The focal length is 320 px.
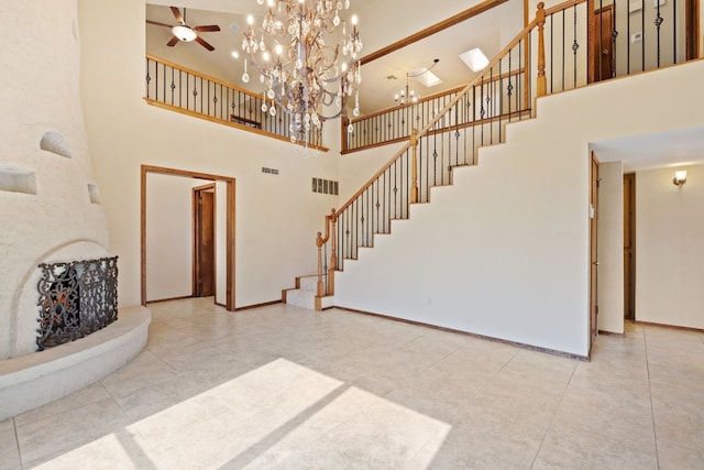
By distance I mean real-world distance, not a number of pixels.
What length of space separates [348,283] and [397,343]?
1858 millimetres

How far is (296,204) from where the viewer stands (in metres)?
6.39

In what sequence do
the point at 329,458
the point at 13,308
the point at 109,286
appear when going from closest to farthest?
the point at 329,458 < the point at 13,308 < the point at 109,286

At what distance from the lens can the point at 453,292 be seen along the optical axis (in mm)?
4266

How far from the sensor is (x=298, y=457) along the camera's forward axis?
6.07 ft

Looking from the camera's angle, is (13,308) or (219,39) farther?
(219,39)

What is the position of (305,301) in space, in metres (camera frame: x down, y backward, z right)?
(1.19, -5.73, -0.85)

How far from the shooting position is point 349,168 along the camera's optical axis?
717 centimetres

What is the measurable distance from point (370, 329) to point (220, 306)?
10.1 feet

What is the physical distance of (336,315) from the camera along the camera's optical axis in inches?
205

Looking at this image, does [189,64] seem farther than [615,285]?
Yes

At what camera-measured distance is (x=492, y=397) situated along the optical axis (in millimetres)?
2539

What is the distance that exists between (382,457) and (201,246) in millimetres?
6099

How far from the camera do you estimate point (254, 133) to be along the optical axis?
572 centimetres

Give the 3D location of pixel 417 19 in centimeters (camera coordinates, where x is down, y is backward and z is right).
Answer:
(-392, -575, 119)

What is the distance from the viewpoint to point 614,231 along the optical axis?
4227mm

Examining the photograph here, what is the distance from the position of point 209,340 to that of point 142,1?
4.72m

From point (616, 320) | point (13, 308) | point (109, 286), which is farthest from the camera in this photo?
point (616, 320)

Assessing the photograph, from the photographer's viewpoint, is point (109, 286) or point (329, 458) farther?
point (109, 286)

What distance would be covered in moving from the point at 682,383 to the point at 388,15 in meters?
6.86

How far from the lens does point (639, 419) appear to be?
223cm

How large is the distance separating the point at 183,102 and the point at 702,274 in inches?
379

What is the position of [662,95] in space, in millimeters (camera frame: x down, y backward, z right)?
(-1256, -2848, 2794)
